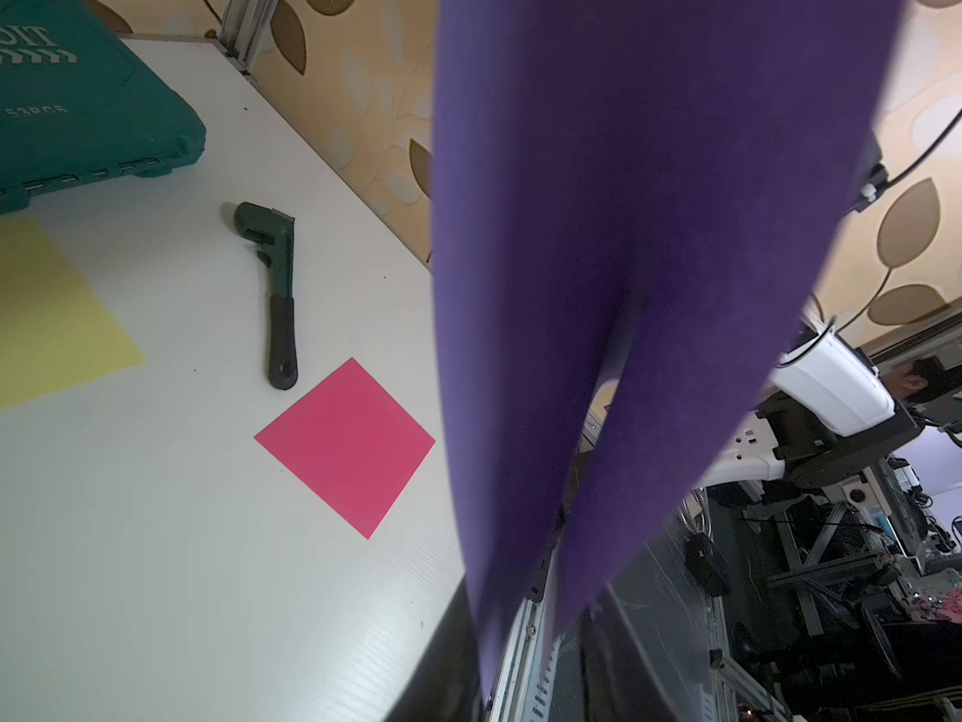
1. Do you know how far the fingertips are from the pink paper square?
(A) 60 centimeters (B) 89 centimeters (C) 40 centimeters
C
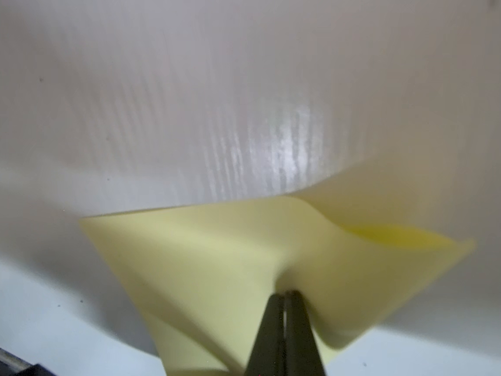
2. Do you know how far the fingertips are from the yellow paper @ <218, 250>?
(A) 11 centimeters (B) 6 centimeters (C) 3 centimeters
C
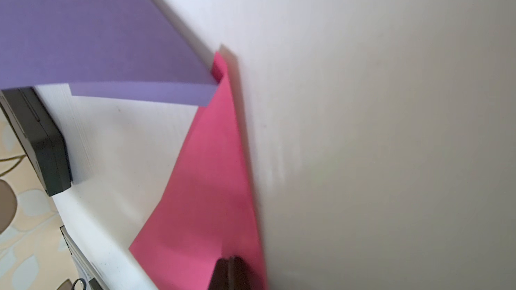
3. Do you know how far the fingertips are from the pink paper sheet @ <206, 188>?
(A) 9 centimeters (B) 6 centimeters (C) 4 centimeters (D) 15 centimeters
C
